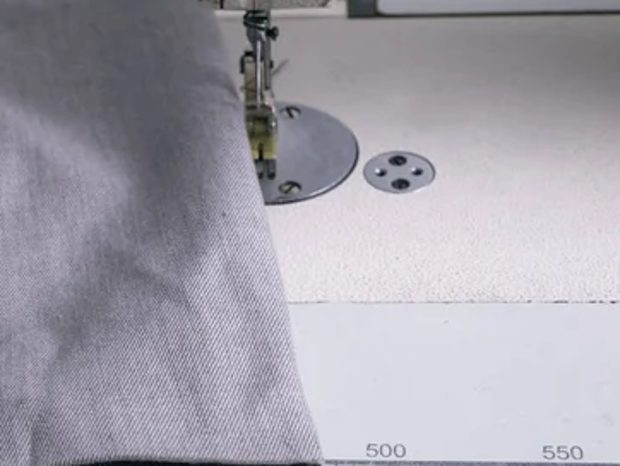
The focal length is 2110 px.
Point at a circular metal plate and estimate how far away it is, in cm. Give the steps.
Pixel: (309, 155)
Edge pixels: (280, 203), (333, 117)
Apparent size = √((333 - 280)² + (203 - 117)²) = 101 px
Real size ≈ 3.4 cm
Depth = focal length × real size / apparent size = 2110 × 3.4 / 101 = 71.0 cm
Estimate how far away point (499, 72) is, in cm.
75.4
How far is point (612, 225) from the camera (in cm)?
67.7
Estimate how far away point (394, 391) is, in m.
0.624
